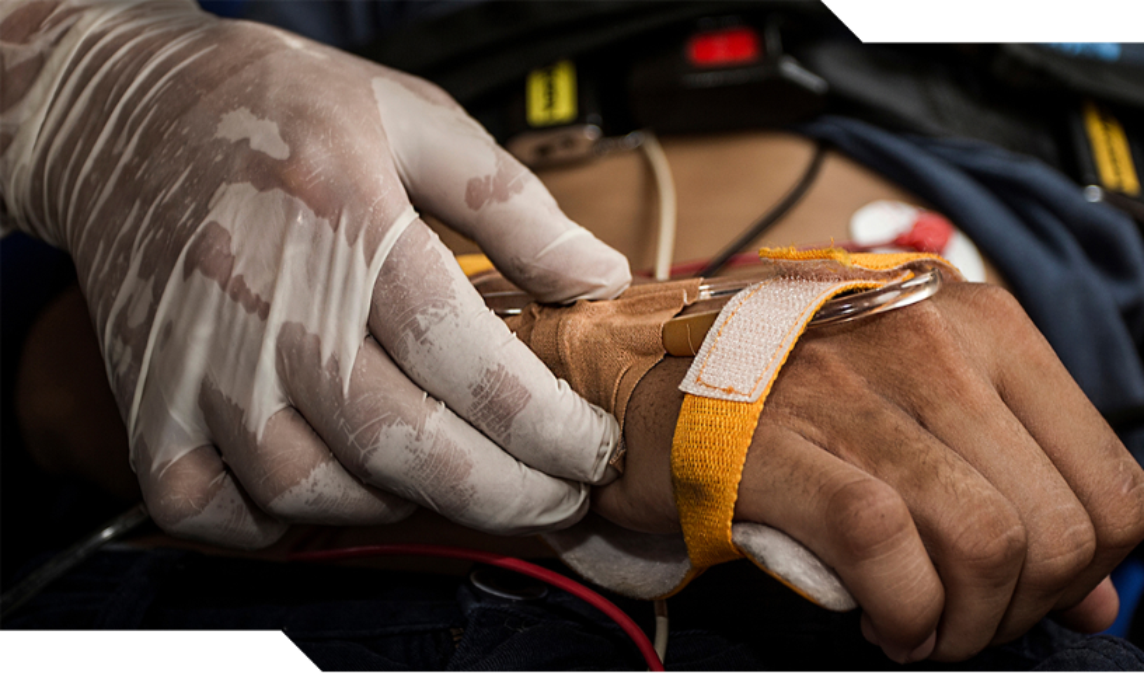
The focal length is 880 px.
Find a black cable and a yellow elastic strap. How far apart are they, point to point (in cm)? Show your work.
Black cable: pixel (770, 215), depth ≈ 28.7 cm
Yellow elastic strap: pixel (736, 425), depth ≈ 17.0 cm
Difference in the image plane ≈ 6.5 cm
Depth difference = 28.7 − 17.0 = 11.7 cm
Distance = √(difference in the image plane² + depth difference²) = √(6.5² + 11.7²) = 13.4 cm
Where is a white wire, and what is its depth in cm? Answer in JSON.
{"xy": [663, 205], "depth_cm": 28.6}
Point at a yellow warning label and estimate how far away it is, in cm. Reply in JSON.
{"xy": [1111, 150], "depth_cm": 31.5}
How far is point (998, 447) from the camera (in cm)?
17.0
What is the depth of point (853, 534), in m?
0.154
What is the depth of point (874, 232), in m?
0.283
